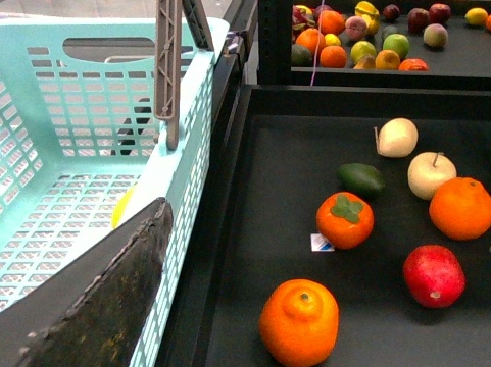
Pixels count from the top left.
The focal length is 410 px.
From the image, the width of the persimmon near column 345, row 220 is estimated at 3 in.
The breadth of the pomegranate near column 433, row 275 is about 3 in.
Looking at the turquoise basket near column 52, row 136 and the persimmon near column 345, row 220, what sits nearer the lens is the turquoise basket.
